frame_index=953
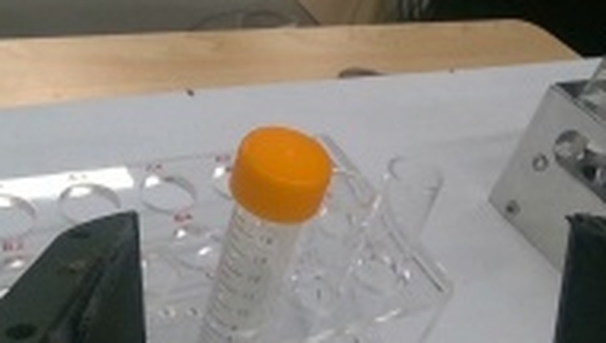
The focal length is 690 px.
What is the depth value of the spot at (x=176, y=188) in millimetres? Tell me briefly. Somewhere near 212 mm.
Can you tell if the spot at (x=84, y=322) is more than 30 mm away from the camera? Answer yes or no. Yes
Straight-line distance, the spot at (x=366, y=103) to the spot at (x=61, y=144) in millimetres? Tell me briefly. Roughly 188 mm.
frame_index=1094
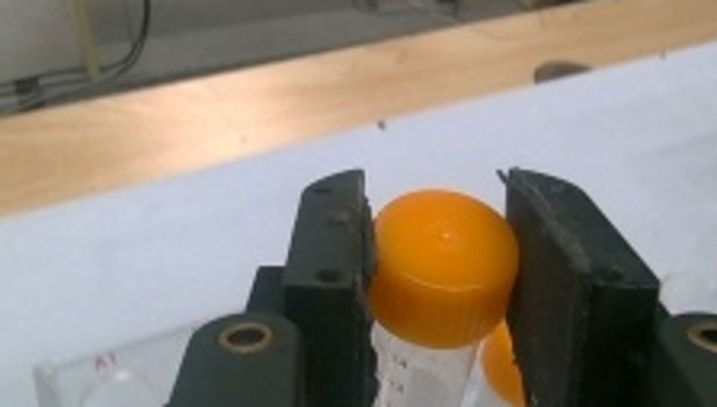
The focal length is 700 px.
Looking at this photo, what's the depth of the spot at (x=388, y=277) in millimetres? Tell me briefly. Its depth is about 94 mm.
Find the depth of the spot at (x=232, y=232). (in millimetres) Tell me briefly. The camera is 300 mm from the spot at (x=232, y=232).
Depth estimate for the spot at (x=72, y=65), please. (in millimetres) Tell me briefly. It's 1602 mm away.
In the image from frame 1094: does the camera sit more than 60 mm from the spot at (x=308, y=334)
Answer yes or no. Yes
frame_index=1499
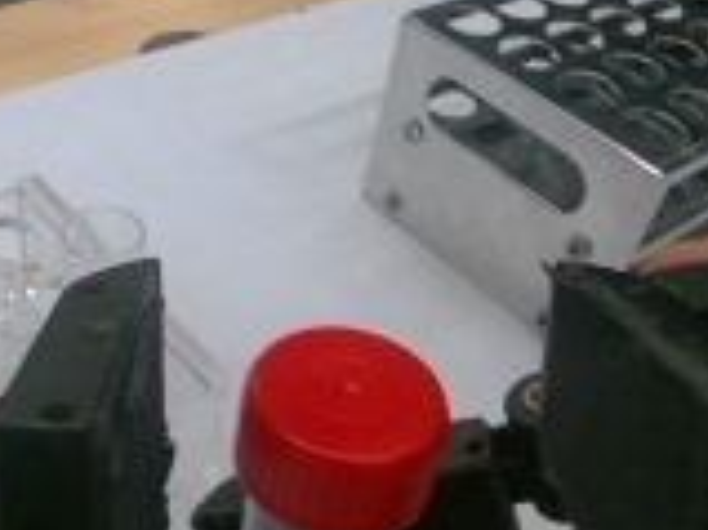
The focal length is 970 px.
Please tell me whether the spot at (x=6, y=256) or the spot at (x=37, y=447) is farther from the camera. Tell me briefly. Farther: the spot at (x=6, y=256)
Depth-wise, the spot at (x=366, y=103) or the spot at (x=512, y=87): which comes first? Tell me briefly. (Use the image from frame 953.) The spot at (x=366, y=103).
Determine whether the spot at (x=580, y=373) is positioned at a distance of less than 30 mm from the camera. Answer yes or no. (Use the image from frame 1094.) No
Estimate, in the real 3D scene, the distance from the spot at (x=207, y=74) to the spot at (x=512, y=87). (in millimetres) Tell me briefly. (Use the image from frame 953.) Looks like 214 mm.
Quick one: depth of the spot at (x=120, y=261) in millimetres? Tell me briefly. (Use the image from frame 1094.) I'd say 284 mm.
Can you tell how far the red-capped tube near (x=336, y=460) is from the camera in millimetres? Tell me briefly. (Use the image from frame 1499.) About 95 mm from the camera.
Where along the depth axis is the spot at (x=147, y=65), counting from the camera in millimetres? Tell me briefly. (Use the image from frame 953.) The spot at (x=147, y=65) sits about 443 mm away.
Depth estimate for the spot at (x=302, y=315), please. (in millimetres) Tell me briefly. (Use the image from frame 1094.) Roughly 77 mm from the viewpoint.
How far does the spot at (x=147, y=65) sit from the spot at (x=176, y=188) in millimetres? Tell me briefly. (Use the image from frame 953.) That's roughly 250 mm.
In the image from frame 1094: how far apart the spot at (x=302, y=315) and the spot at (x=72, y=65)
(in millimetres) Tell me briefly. Around 1689 mm.
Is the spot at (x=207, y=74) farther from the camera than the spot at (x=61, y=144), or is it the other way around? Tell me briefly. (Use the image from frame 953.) It's the spot at (x=207, y=74).
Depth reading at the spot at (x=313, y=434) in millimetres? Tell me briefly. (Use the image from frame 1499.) That's 97 mm.
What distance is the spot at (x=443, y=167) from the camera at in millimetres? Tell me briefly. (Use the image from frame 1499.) About 331 mm.
